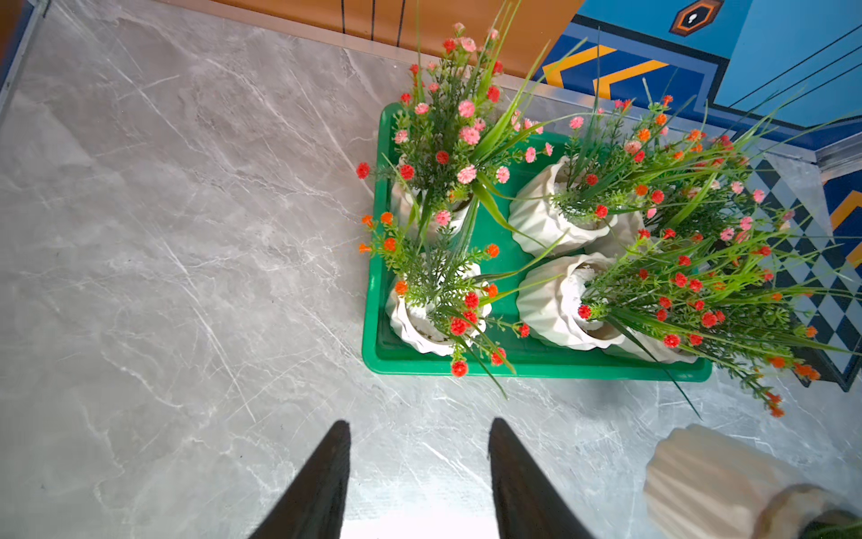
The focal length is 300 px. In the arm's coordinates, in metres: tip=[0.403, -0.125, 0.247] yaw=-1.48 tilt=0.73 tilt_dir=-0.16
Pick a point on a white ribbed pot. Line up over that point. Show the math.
White ribbed pot: pixel (414, 328)
Where the gripper would land: (378, 377)
Offset right in the picture ≈ 0.027 m
Offset up in the picture ≈ 0.038 m
Picture right, in the arm's axes = (cos(yaw), sin(yaw)) = (cos(-1.48), sin(-1.48)) = (0.091, -0.996)
Picture up, in the arm's axes = (-sin(yaw), cos(yaw)) = (0.996, 0.091)
Move = offset right * picture right + offset up * picture up = 0.027 * (0.091, -0.996) + 0.038 * (0.996, 0.091) = (0.040, -0.023) m
Goal = tip + move = (0.403, -0.125) + (0.040, -0.023) = (0.443, -0.148) m
Distance to move = sqrt(0.040^2 + (-0.023)^2) = 0.046 m
Lined up before the move (within 0.02 m)? 0.046 >= 0.02, so no
